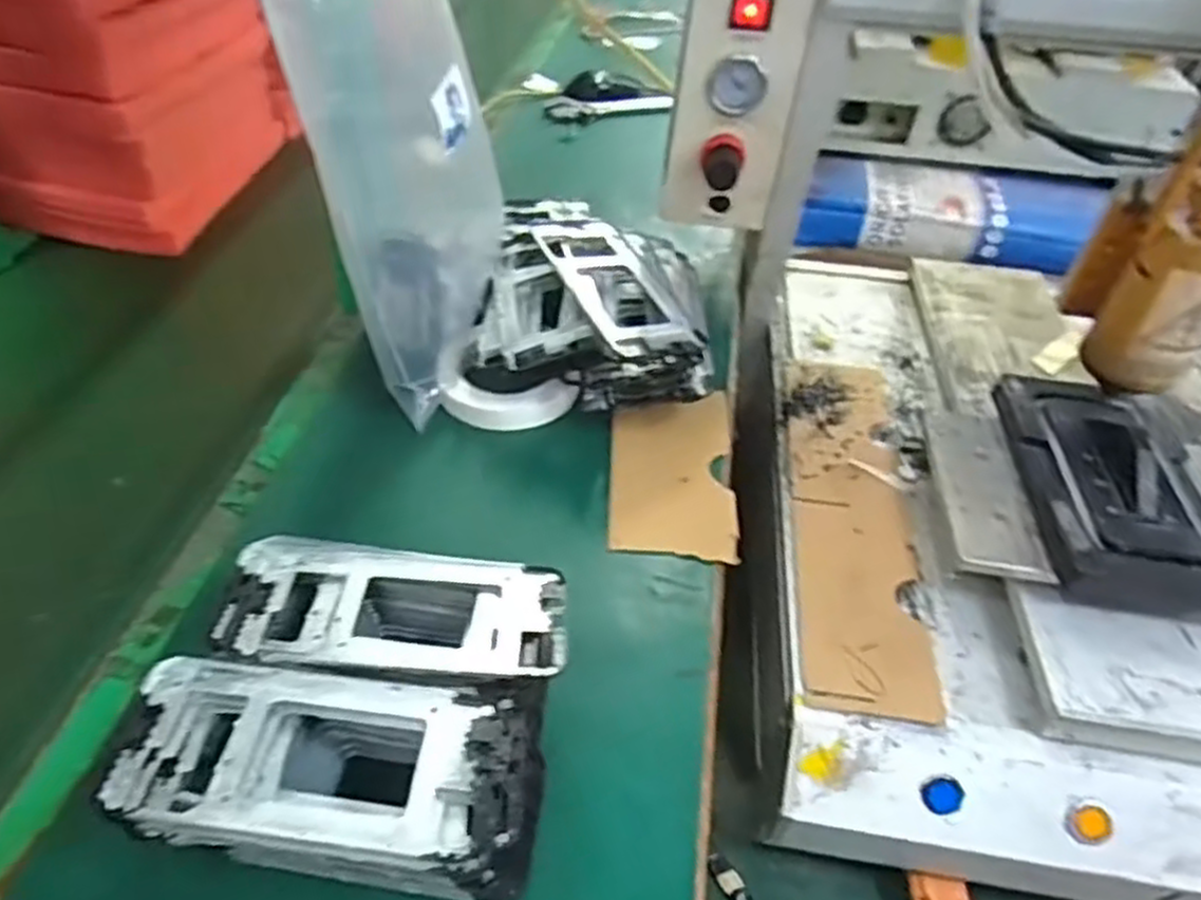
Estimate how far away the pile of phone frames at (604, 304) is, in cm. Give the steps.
Edges: (465, 349), (710, 348)
Actual span: about 18.5 cm
Span in pixels = sqrt((710 - 465)^2 + (349 - 348)^2) = 245 px
Focal length: about 820 px
Depth = focal length * actual span / span in pixels = 820 * 18.5 / 245 = 61.9 cm
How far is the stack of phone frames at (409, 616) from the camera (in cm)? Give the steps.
Edges: (226, 595), (564, 627)
Actual span: about 17.9 cm
Span in pixels = sqrt((564 - 226)^2 + (627 - 595)^2) = 340 px
Depth = focal length * actual span / span in pixels = 820 * 17.9 / 340 = 43.2 cm
